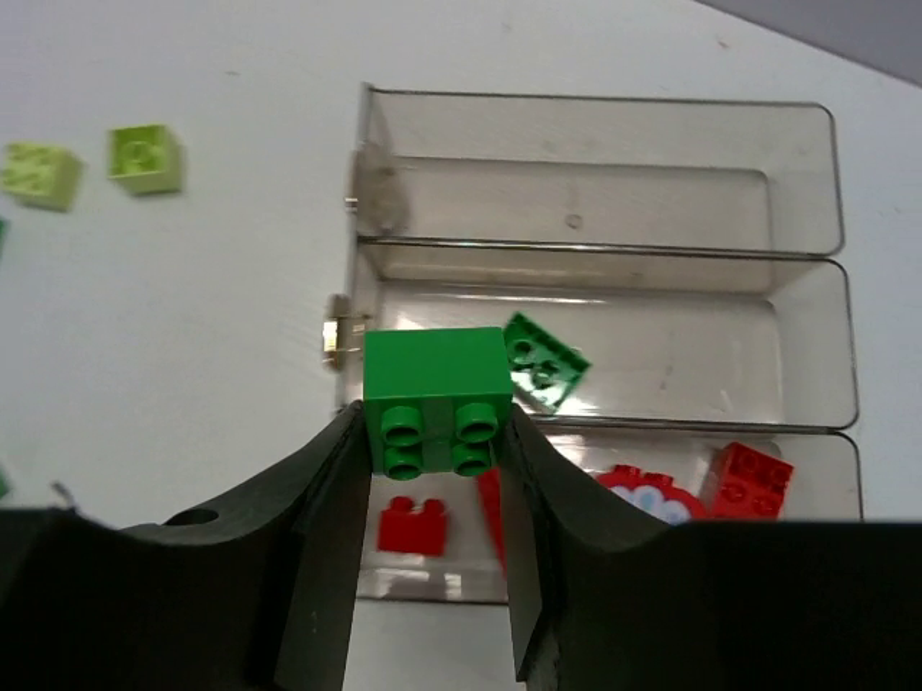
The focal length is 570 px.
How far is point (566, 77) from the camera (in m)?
0.34
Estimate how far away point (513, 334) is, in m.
0.29
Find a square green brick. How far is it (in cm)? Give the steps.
Location: (437, 372)
Opposite edges: (365, 406), (510, 402)
Apparent span = √((510 − 365)² + (406 − 402)²) = 145 px
Actual span ≈ 3.3 cm
Depth = focal length × actual span ÷ apparent span = 570 × 3.3 ÷ 145 = 13.0 cm
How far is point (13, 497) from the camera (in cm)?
30.4
